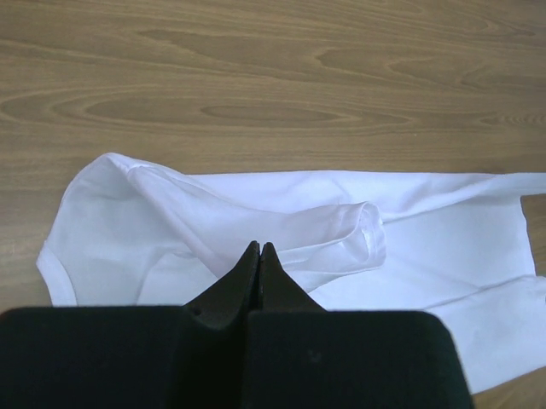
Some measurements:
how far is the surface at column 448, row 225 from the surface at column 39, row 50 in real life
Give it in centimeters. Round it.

Close to 46 centimeters.

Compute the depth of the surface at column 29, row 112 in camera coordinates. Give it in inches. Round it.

Maybe 10 inches.

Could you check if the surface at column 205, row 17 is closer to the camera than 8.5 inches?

no

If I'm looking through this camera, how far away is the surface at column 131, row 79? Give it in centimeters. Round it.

29 centimeters.

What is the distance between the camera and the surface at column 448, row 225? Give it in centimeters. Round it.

42 centimeters from the camera.

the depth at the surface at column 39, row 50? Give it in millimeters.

Somewhere near 265 millimeters.

